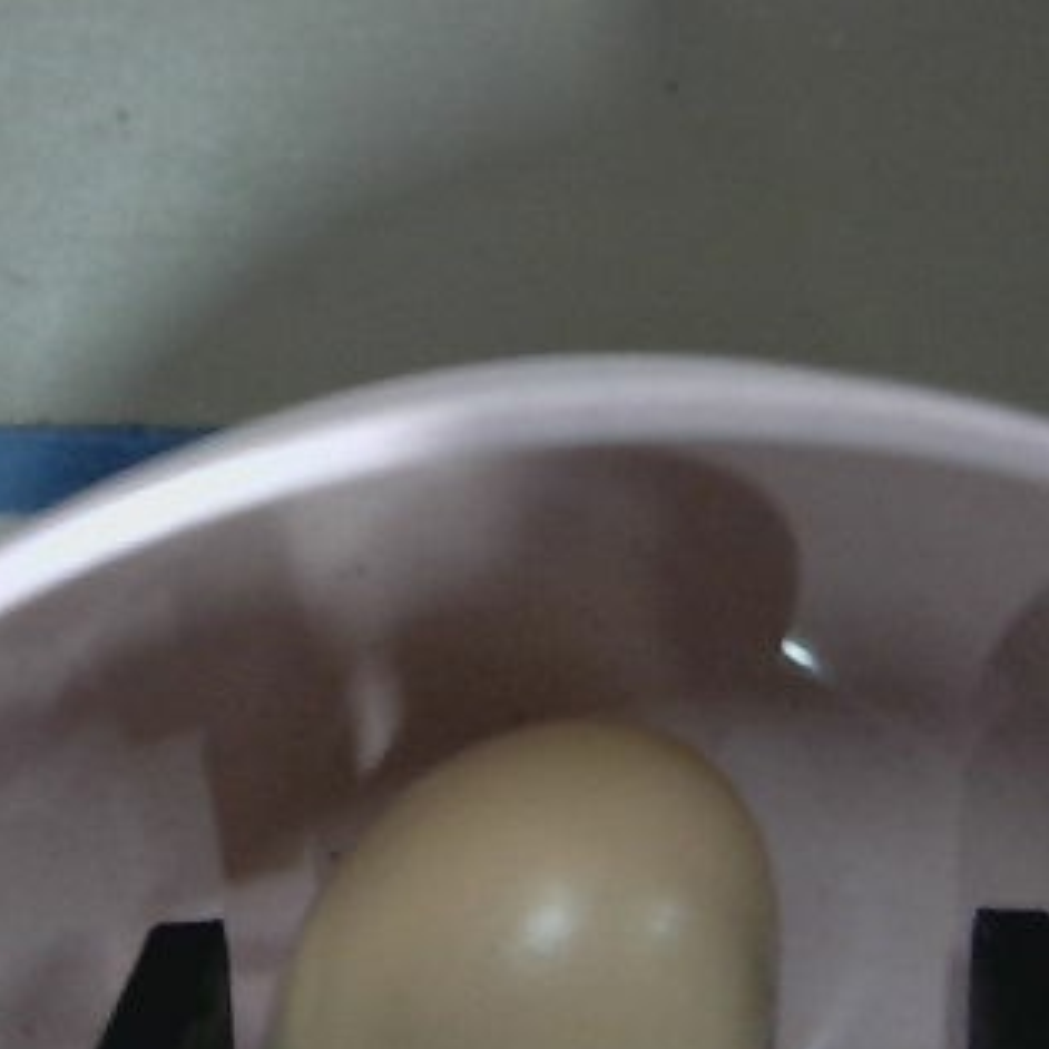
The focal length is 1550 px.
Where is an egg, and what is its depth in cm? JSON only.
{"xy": [526, 993], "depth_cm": 13.0}
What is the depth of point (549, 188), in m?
0.148
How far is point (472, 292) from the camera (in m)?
0.151
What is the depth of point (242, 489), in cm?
7.8
